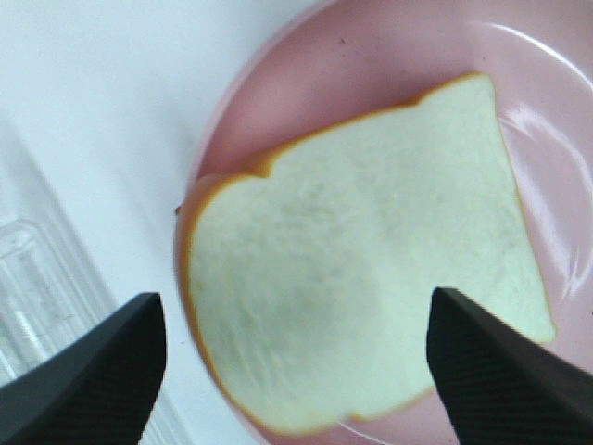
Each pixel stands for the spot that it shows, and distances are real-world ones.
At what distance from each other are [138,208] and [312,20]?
0.11m

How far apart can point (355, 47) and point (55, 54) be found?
0.12 metres

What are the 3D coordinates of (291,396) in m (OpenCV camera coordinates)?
(-0.001, 0.067, 0.159)

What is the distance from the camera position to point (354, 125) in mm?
157

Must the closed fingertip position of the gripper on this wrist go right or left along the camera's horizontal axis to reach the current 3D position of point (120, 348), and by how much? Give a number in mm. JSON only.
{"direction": "left", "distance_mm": 35}

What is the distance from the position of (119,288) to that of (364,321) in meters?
0.11

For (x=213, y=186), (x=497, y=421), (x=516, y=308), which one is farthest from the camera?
(x=516, y=308)

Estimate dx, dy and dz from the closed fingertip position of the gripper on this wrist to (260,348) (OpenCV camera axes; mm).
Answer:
(-11, 18, 34)

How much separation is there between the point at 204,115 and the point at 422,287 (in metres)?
0.11

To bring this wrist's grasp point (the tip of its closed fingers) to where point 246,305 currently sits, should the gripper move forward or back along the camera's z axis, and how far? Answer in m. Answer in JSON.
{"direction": "forward", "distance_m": 0.032}

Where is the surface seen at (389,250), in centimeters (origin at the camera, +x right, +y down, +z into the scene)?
(3.4, 1.7, 16.3)

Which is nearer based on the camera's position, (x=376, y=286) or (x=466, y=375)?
(x=466, y=375)

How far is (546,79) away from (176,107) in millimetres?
150

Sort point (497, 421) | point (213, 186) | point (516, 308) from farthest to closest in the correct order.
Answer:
point (516, 308) → point (213, 186) → point (497, 421)

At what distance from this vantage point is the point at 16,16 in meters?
0.19

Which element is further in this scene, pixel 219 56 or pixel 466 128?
pixel 219 56

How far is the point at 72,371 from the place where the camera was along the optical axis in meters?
0.08

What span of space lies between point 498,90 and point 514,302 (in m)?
0.08

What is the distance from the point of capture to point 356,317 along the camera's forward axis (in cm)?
16.2

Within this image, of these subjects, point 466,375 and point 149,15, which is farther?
point 149,15

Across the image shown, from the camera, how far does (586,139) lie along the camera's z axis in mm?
188

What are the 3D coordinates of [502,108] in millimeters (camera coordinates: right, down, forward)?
(83, -37, 183)

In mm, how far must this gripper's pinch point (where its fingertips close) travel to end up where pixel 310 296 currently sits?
35

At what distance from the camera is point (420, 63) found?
0.614 ft

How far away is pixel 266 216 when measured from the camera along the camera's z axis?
0.15 m

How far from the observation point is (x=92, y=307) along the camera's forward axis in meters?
0.20

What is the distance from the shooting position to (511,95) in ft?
0.60
